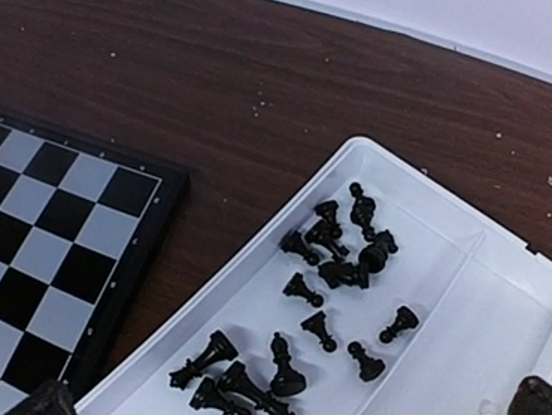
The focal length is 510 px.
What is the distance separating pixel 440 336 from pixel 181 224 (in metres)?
0.180

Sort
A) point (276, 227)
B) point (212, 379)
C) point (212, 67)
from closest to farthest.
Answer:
point (212, 379) < point (276, 227) < point (212, 67)

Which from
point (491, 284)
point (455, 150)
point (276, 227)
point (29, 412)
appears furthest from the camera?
point (455, 150)

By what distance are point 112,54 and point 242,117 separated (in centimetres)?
13.7

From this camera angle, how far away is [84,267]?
290mm

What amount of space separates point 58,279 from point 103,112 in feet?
0.495

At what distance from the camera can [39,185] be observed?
31.8 centimetres

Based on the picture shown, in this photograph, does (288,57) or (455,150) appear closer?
(455,150)

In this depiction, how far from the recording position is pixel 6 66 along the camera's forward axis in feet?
1.310

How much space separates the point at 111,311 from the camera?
27.8cm

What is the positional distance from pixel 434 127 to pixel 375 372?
8.40 inches

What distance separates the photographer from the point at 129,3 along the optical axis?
45.9cm

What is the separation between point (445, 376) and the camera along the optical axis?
0.282 m

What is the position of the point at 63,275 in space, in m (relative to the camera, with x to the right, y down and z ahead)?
(-0.127, 0.043, 0.285)

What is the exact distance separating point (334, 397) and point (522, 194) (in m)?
0.217

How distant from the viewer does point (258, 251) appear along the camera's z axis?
292mm

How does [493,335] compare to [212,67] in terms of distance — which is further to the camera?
[212,67]

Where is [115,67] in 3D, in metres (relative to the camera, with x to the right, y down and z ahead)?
(-0.138, -0.117, 0.407)

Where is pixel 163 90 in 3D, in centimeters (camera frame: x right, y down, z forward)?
(-9.2, -9.3, 39.5)

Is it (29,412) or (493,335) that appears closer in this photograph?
(29,412)

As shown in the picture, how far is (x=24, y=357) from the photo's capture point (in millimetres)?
256

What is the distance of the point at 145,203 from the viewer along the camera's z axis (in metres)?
0.318

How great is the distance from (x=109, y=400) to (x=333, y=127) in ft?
0.830
